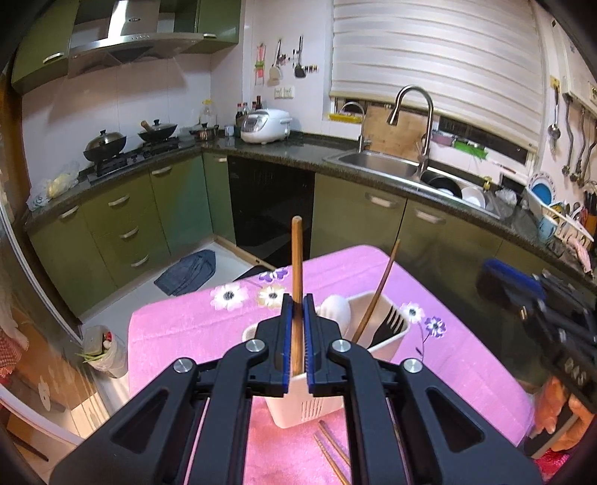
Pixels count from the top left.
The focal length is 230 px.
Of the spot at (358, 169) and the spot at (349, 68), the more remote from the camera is the spot at (349, 68).
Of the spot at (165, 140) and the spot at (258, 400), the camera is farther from the spot at (165, 140).
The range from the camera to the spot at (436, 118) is 1022 mm.
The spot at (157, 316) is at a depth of 361 mm.
